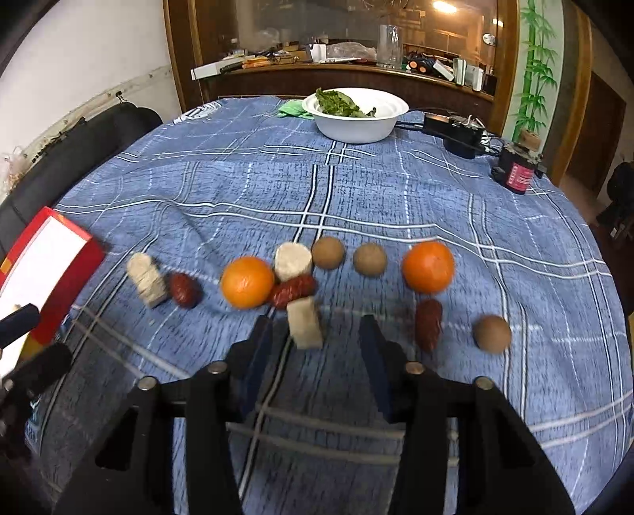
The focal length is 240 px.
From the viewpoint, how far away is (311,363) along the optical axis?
120 millimetres

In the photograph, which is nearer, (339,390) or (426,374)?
(426,374)

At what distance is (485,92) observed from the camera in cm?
40.0

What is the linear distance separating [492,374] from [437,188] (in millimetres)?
166

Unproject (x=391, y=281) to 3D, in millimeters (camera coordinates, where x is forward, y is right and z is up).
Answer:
(153, 51, -13)

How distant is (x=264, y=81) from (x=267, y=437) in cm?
91.3

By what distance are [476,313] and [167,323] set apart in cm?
19.9

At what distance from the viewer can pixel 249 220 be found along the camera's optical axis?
19.0 centimetres

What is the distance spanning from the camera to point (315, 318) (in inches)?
4.78

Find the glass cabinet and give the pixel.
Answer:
(349, 35)

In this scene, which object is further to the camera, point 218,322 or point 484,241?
point 484,241

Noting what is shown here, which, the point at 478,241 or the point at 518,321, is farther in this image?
the point at 478,241

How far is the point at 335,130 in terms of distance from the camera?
0.912 feet

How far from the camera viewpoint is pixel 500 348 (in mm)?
102

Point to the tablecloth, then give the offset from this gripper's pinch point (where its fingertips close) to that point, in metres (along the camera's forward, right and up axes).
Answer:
(356,190), offset (0.083, 0.038, 0.101)

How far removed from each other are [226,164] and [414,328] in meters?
0.231

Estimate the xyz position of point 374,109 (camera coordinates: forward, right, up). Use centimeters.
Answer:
(30.0, 8.8, 22.3)

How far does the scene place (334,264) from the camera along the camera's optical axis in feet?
0.503

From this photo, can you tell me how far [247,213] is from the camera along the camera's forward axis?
0.659ft
